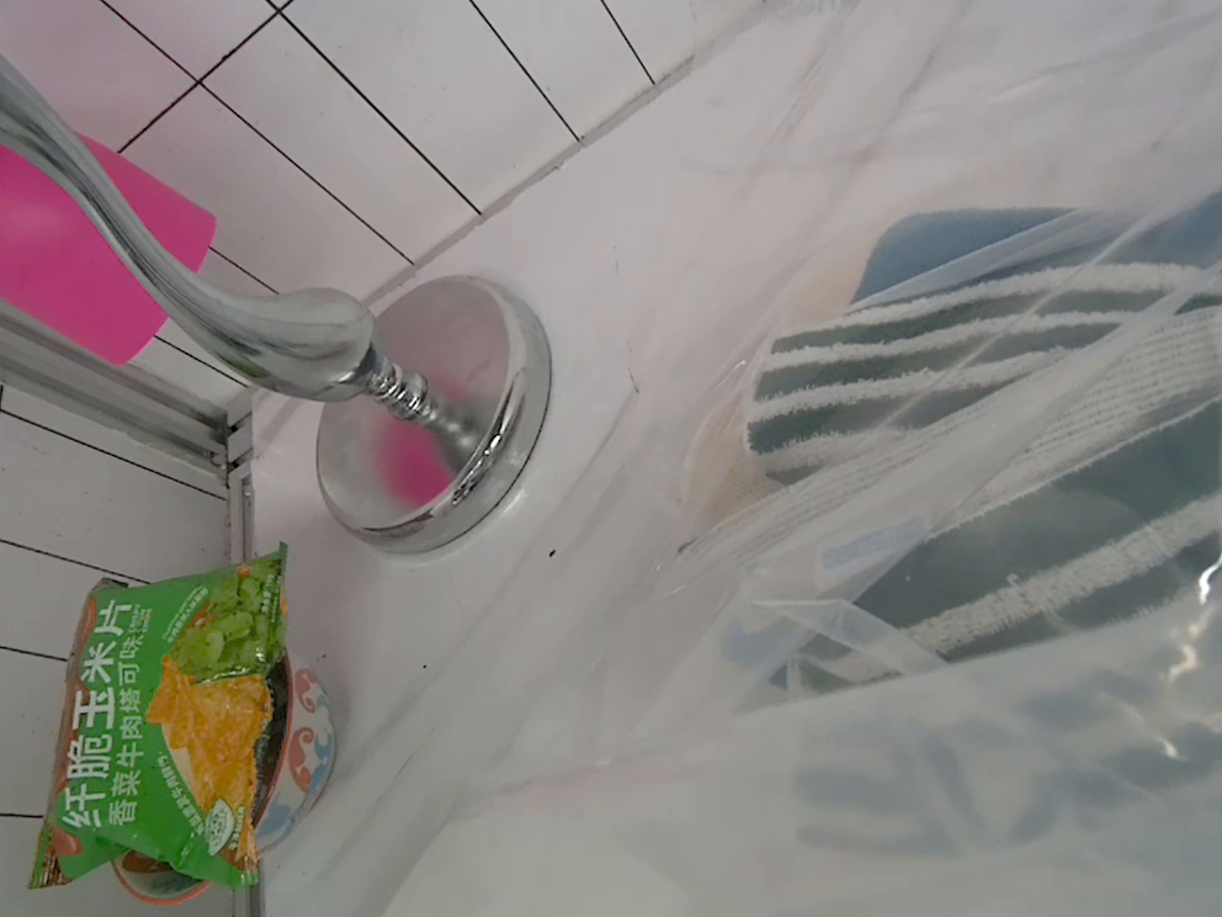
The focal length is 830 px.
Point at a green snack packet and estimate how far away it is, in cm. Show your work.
Location: (174, 709)
Opposite edges: (66, 701), (280, 739)
Size in the image = sqrt((280 - 66)^2 + (739 - 701)^2) = 217 px
True size ≈ 9.2 cm
Depth = focal length * true size / size in the image = 830 * 9.2 / 217 = 35.2 cm
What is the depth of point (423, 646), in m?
0.396
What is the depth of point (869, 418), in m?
0.324
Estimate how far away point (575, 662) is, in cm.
35.8
